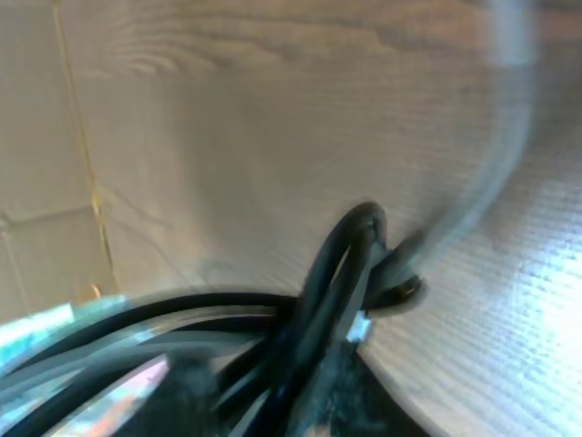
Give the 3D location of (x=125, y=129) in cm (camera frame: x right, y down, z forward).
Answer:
(-22.8, -12.2, 58.5)

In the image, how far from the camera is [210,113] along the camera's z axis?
0.372 meters

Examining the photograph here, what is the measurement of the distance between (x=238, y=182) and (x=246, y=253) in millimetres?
66

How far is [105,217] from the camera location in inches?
33.54

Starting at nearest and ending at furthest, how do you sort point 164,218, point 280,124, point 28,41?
point 280,124, point 164,218, point 28,41

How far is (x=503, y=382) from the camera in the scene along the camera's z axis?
0.684 feet

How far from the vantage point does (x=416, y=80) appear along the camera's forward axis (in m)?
0.202

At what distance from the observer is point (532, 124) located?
0.549 feet

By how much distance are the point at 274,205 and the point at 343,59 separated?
0.126 m

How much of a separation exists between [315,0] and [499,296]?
17.6 centimetres

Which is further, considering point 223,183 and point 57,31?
point 57,31

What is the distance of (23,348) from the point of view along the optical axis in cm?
86.6

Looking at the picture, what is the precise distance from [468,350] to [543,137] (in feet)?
0.355

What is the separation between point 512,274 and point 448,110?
0.075m

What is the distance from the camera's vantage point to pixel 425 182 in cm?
21.3

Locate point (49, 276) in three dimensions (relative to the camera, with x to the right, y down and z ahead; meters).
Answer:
(-0.499, 0.119, 0.863)

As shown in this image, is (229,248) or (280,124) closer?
(280,124)

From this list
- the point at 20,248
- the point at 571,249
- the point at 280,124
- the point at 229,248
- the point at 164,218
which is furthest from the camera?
the point at 20,248

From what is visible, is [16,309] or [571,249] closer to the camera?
[571,249]

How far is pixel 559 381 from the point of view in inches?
7.33

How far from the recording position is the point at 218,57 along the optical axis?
33.6cm

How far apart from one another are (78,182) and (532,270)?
0.856 meters

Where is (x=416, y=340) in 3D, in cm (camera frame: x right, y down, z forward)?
(6.8, 6.7, 24.6)
